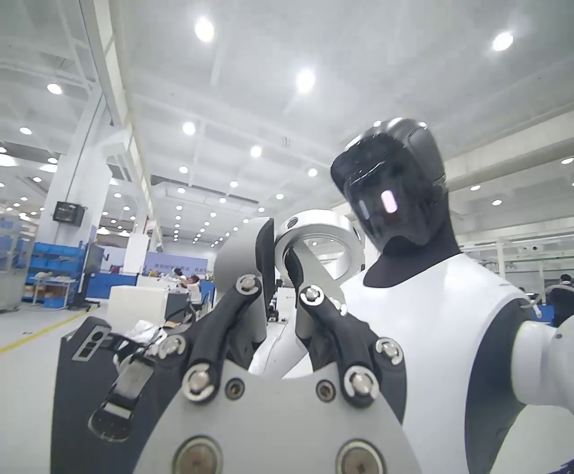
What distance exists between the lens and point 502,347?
213mm

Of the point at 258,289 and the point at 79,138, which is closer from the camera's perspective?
the point at 258,289

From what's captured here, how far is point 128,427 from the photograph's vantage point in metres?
0.294

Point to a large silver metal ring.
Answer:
(319, 240)

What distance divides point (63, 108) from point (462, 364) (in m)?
7.510

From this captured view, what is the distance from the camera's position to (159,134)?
559.5 cm

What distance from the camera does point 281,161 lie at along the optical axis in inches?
239.34

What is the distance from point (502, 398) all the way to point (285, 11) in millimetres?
4622

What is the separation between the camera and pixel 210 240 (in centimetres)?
838.0

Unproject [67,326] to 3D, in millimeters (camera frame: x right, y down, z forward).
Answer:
(-4140, 1685, 3880)

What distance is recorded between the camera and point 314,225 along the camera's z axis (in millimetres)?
113

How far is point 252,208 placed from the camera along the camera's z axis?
837.9 centimetres

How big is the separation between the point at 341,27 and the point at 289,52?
0.918 meters

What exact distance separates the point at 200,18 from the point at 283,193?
192.94 inches

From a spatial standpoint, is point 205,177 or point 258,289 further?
point 205,177

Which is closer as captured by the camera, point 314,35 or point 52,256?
point 314,35

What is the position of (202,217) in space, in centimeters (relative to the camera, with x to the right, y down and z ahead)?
(-297.1, -86.9, 825.9)

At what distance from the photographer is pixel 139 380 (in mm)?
341
